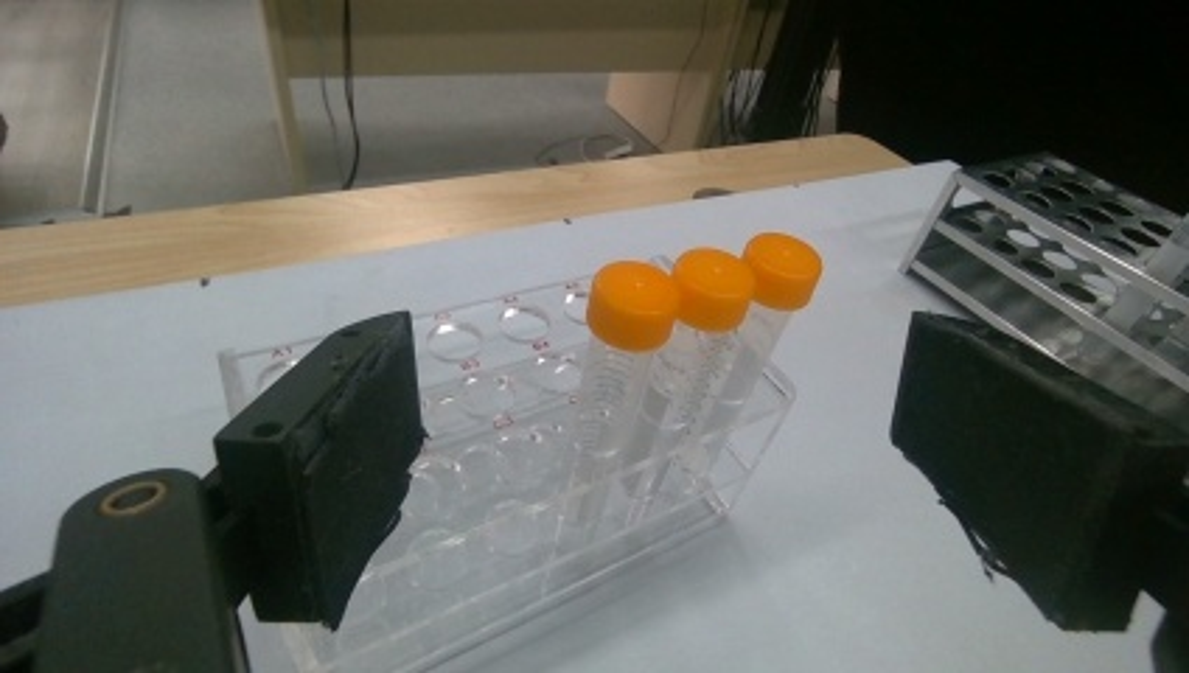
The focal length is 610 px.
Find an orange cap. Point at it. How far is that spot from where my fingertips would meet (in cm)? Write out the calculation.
Where the fingertips would meet: at (648, 347), depth ≈ 11.2 cm
Orange cap: at (632, 287), depth ≈ 13.8 cm
Ahead = object depth − fingertip depth = 13.8 − 11.2 = 2.6 cm
Right of the fingertips ≈ -0.1 cm
Down from the fingertips ≈ -1.3 cm
Straight-line distance = √(ahead² + right² + down²) = √(2.6² + (-0.1)² + (-1.3)²) = 2.9 cm
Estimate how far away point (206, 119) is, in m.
1.813
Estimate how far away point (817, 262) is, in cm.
16.0
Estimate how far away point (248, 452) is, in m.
0.063
